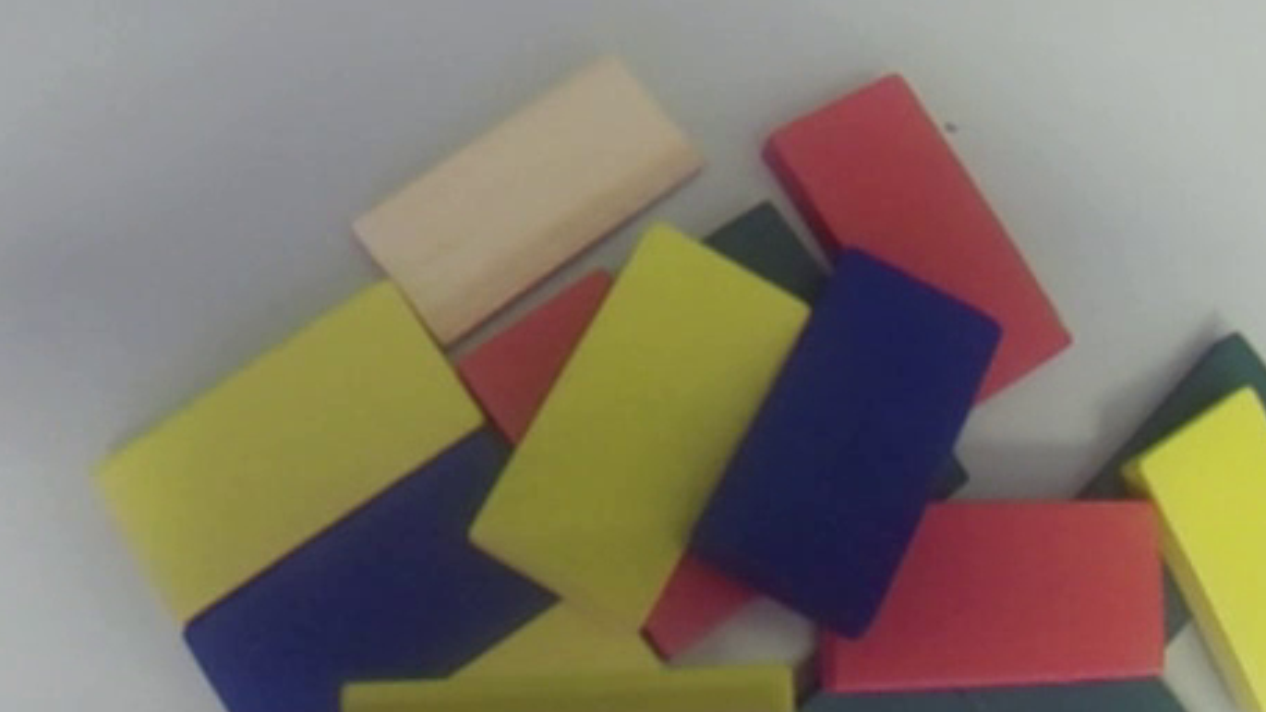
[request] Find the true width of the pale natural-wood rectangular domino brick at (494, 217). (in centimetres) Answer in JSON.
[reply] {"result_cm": 1.9}
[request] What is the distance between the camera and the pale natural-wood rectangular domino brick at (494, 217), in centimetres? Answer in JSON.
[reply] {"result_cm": 15.0}
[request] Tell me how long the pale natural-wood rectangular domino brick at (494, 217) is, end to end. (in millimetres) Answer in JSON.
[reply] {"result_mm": 39}
